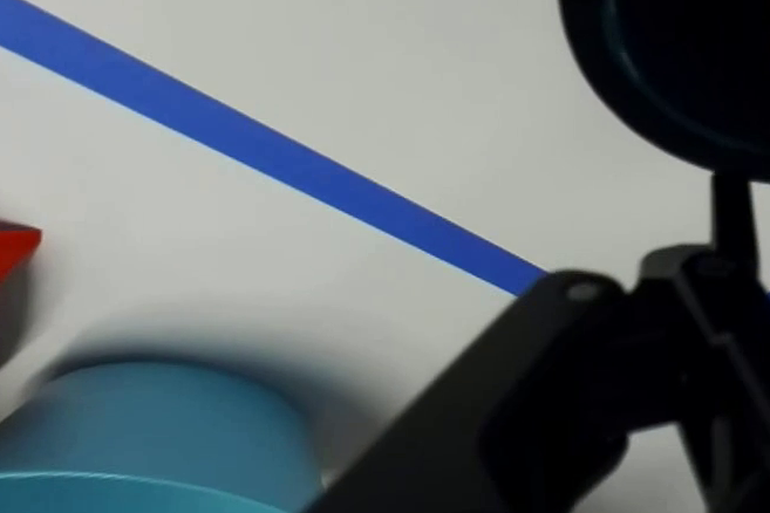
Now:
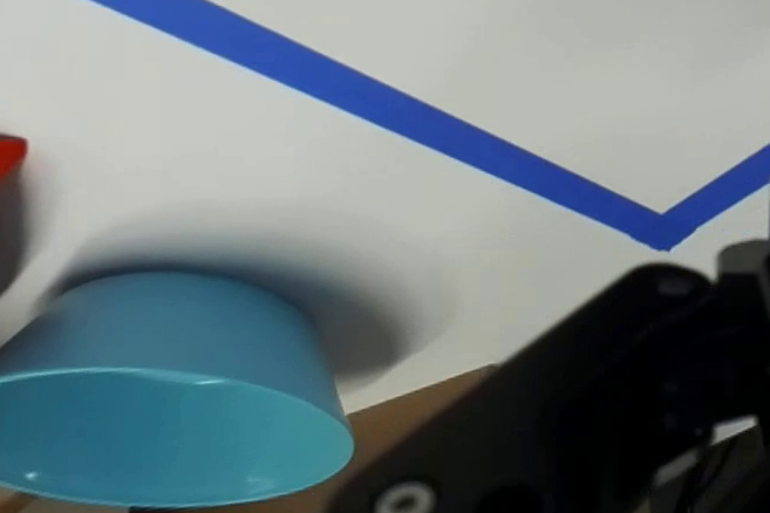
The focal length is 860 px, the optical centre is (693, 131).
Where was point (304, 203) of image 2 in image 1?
[314, 305]
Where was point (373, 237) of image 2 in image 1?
[380, 341]
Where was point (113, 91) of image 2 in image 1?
[134, 190]
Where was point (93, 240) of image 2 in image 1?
[94, 327]
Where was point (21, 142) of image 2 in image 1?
[35, 233]
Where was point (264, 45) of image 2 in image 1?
[292, 156]
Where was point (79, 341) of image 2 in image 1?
[67, 439]
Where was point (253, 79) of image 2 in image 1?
[278, 187]
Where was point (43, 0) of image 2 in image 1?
[76, 102]
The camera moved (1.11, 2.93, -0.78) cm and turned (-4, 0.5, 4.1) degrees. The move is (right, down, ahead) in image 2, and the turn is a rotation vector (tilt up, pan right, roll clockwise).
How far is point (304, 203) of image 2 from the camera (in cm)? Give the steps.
In image 1: (314, 305)
Lens distortion: small
With the camera's turn undone = (314, 305) rotated by (4, -0.5, -4.1) degrees = (321, 270)
Shift in y = 270 - 203 = 67 px
Pixels from centre = 270 - 131 = 139 px
Depth = (focal length * move down - pixels from centre * move ahead) / shift = (860 * 2.93 - 139 * (-0.78)) / 67 = (2519.8 - (-108.42)) / 67 = 2628.22 / 67 = 39.2 cm
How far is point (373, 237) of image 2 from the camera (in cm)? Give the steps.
In image 1: (380, 341)
Lens distortion: small
With the camera's turn undone = (380, 341) rotated by (4, -0.5, -4.1) degrees = (390, 301)
Shift in y = 301 - 237 = 64 px
Pixels from centre = 301 - 131 = 170 px
Depth = (focal length * move down - pixels from centre * move ahead) / shift = (860 * 2.93 - 170 * (-0.78)) / 64 = (2519.8 - (-132.6)) / 64 = 2652.4 / 64 = 41.4 cm
